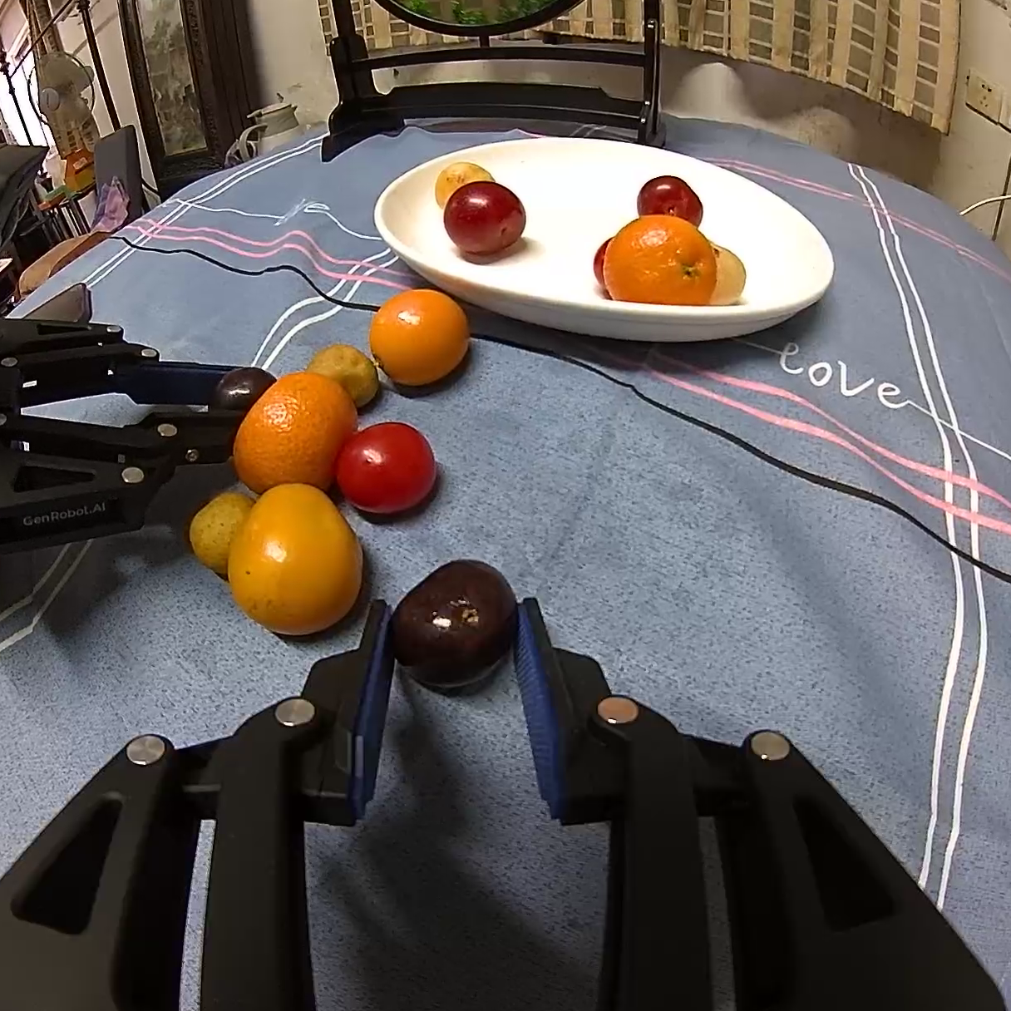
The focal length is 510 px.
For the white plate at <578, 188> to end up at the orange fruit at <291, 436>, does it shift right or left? Left
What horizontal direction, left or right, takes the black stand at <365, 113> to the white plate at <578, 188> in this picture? Right
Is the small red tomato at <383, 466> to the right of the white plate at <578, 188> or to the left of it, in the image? Left
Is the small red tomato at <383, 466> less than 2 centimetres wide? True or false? False
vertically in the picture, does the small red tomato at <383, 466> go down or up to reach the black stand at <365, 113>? Up
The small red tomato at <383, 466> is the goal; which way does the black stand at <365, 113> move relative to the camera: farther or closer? Closer
